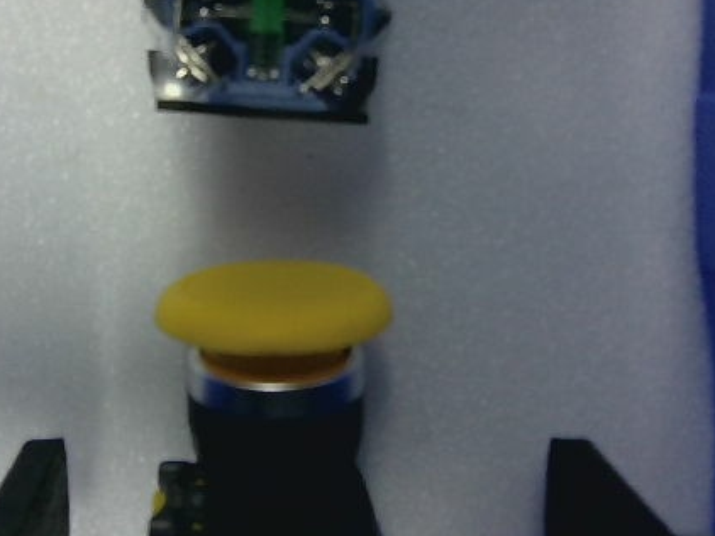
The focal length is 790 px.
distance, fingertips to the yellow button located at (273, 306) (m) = 0.05
